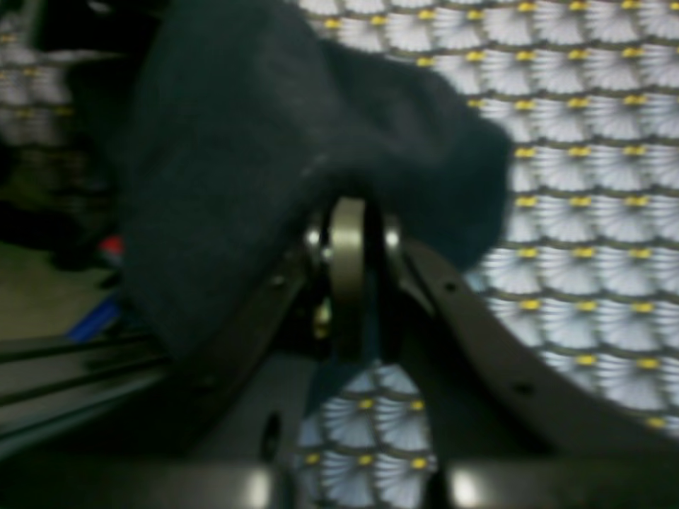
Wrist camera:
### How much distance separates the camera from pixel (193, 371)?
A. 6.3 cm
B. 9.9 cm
A.

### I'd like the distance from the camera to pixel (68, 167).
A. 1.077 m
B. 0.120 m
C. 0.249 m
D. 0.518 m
C.

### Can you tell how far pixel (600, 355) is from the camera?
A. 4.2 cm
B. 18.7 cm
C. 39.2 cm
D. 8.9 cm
B.

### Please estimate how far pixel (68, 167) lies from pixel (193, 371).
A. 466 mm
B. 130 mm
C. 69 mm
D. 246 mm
D.

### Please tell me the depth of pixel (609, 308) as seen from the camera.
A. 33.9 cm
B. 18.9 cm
B.

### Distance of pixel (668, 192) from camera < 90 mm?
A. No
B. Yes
A.

